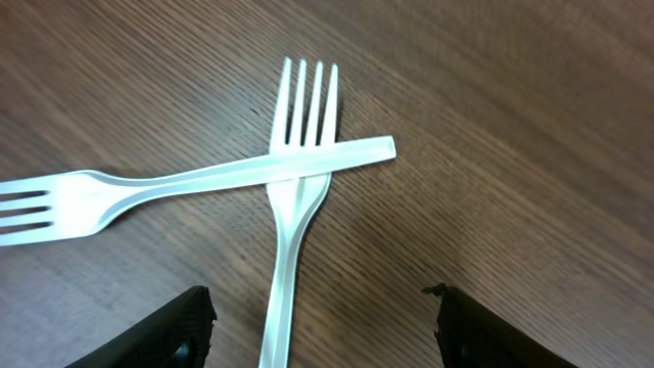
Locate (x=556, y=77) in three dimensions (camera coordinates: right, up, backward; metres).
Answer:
(0.104, 0.049, -0.149)

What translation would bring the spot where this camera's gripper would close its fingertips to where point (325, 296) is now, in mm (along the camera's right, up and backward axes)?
(0, -13, -43)

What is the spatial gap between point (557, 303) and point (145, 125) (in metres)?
0.193

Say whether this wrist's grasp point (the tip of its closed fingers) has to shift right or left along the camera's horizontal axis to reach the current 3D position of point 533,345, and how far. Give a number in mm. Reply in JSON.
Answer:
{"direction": "right", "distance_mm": 40}

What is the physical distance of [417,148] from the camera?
0.144 meters

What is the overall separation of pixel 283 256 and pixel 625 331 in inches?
6.02

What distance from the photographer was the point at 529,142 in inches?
5.78

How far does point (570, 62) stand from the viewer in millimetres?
150

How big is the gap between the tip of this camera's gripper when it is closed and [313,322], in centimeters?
4.9

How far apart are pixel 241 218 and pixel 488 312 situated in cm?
9.7

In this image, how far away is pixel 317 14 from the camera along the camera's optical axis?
0.145 meters

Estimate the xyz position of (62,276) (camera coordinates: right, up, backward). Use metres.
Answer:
(-0.108, -0.037, -0.133)

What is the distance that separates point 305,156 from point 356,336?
7.8cm

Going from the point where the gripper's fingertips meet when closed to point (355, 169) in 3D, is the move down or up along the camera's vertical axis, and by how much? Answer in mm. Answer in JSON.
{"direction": "up", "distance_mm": 40}

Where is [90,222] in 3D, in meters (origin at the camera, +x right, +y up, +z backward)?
(-0.095, -0.015, -0.132)

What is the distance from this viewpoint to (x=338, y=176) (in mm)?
142

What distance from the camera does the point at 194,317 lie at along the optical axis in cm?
8.4

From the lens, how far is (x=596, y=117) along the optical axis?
149 millimetres

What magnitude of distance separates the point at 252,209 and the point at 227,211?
0.42 inches

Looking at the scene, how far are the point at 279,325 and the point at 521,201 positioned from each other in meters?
0.117

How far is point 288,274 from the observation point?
0.447ft

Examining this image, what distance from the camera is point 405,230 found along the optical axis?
14.1 cm
